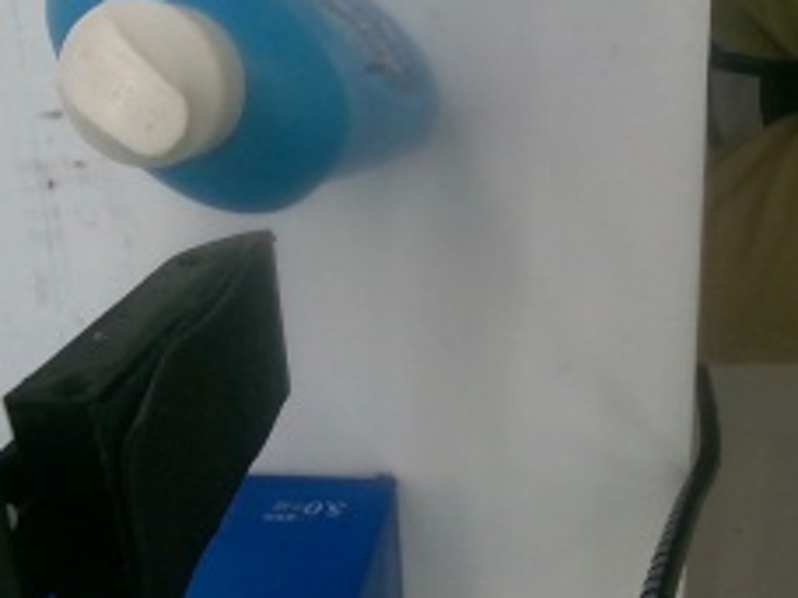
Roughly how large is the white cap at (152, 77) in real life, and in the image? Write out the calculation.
Real span: about 3.1 cm
Opposite edges: (152, 1), (152, 166)
Span in the image = 166 - 1 = 165 px
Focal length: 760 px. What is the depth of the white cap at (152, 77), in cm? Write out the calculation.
Distance = focal length * real span / span in the image = 760 * 3.1 / 165 = 14.3 cm
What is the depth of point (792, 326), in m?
0.473
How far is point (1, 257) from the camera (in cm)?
35.1
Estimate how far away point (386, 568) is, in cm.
33.9
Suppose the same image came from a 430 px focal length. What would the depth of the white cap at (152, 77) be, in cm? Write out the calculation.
Distance = focal length * real span / span in the image = 430 * 3.1 / 165 = 8.1 cm
